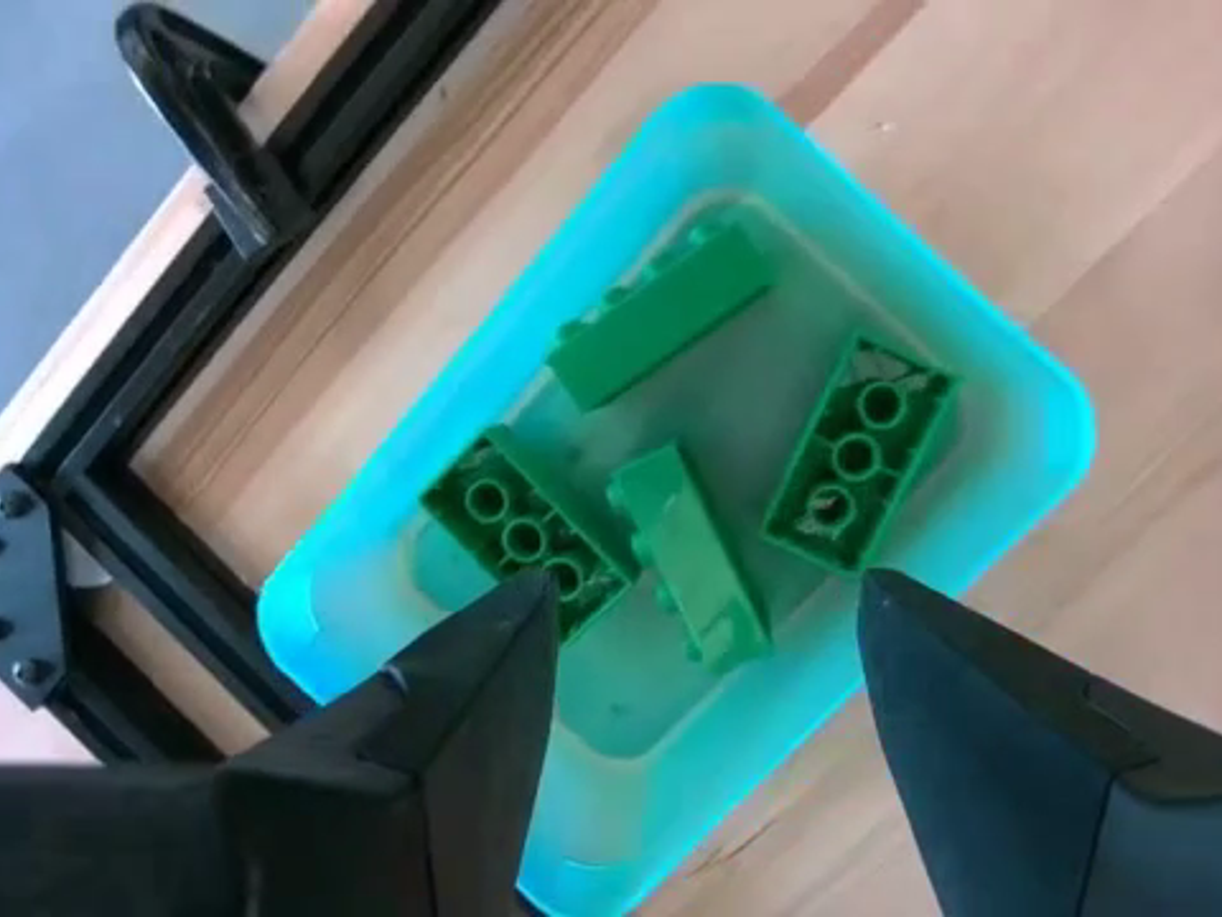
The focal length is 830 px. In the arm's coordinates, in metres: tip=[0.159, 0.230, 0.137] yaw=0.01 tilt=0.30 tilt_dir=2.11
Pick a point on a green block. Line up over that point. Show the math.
Green block: at (678, 543)
Where the gripper would land: (756, 482)
Offset right in the image ≈ -0.021 m
Offset up in the image ≈ -0.015 m
Image right, in the arm's axes = (cos(yaw), sin(yaw)) = (cos(0.01), sin(0.01)) = (1.000, 0.010)
Image up, in the arm's axes = (-sin(yaw), cos(yaw)) = (-0.010, 1.000)
Move = offset right · image right + offset up · image up = -0.021 · (1.000, 0.010) + (-0.015) · (-0.010, 1.000) = (-0.021, -0.015) m
Goal = tip + move = (0.159, 0.230) + (-0.021, -0.015) = (0.138, 0.215) m
Length of the move = √((-0.021)² + (-0.015)²) = 0.026 m
Lined up to begin with (within 0.02 m)? 0.026 ≥ 0.02, so no
